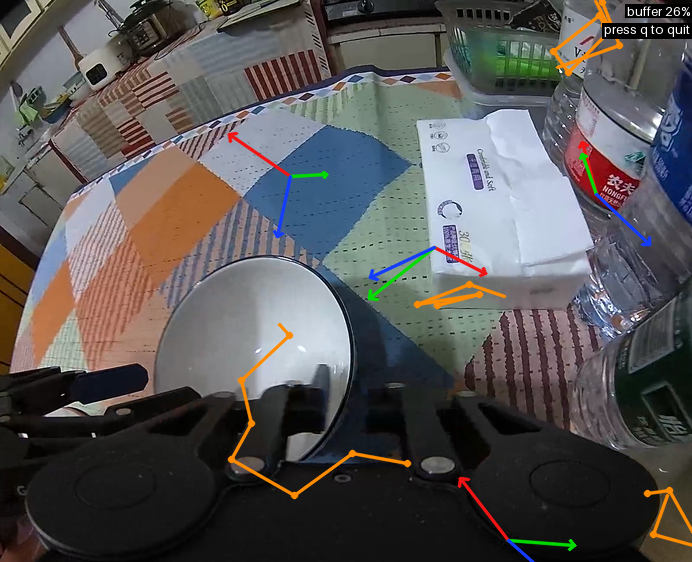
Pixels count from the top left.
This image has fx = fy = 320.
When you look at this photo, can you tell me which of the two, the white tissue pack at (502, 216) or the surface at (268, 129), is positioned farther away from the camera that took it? The surface at (268, 129).
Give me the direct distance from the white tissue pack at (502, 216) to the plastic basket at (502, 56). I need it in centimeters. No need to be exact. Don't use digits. Fifteen centimetres.
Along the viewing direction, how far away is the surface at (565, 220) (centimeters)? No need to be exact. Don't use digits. Fourteen centimetres.
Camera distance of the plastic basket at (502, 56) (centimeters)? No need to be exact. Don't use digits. Seventeen centimetres.
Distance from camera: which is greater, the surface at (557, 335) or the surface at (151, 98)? The surface at (151, 98).
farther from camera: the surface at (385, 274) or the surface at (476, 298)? The surface at (385, 274).
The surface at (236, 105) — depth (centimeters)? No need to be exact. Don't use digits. One hundred centimetres.
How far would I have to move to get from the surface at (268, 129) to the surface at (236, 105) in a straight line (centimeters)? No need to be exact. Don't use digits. Ninety-one centimetres.
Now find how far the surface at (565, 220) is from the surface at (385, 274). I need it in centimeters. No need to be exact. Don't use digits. Twelve centimetres.
